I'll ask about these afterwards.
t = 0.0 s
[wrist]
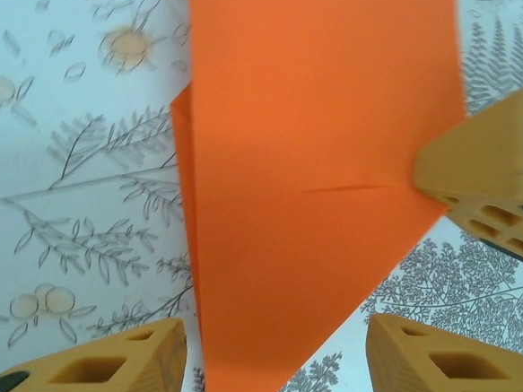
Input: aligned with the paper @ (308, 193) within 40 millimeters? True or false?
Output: True.
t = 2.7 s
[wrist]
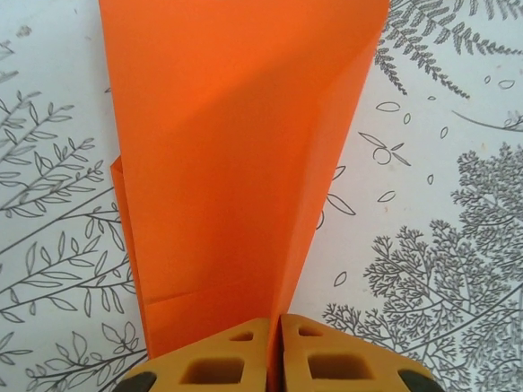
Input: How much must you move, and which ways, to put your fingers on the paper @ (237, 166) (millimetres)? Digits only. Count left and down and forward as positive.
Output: 12, -35, 32
